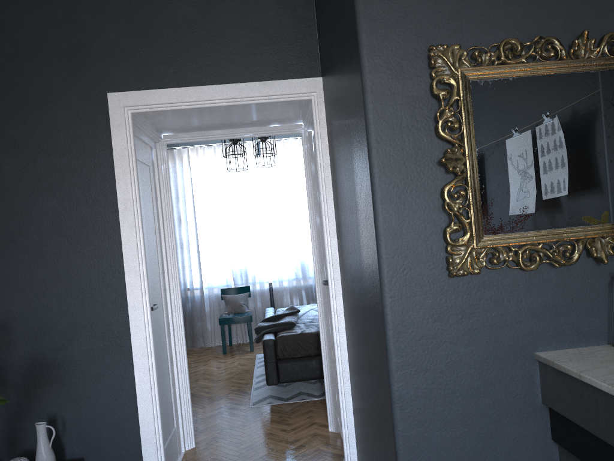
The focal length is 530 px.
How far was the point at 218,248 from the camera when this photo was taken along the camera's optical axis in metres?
7.35

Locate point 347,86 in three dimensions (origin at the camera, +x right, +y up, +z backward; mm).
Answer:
(158, 594, -2077)

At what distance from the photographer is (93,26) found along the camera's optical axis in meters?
2.82

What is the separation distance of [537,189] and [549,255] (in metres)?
0.22

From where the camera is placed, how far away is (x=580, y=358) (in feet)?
5.55

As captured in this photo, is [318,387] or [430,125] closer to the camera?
[430,125]

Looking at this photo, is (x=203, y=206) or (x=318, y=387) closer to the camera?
(x=318, y=387)

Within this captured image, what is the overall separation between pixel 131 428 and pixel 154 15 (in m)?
2.21

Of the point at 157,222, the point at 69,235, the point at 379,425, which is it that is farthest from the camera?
the point at 157,222

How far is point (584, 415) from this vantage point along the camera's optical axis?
156 cm

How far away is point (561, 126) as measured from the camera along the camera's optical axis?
1.79 metres

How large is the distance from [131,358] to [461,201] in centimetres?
196

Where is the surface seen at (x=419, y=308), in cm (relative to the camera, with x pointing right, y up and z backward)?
(38, -23, -179)

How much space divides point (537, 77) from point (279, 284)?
5.85m

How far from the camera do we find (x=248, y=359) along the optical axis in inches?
252

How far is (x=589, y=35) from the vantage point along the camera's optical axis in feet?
5.97

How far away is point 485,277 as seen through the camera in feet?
5.90

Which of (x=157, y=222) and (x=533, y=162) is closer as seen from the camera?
(x=533, y=162)

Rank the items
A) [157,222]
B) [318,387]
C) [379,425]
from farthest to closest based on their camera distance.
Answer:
[318,387], [157,222], [379,425]

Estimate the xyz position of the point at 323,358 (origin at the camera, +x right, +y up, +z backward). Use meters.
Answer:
(0.12, -0.87, -3.85)

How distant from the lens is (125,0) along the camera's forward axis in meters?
2.83

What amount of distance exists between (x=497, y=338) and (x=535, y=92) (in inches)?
33.0

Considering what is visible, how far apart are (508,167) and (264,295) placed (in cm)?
585
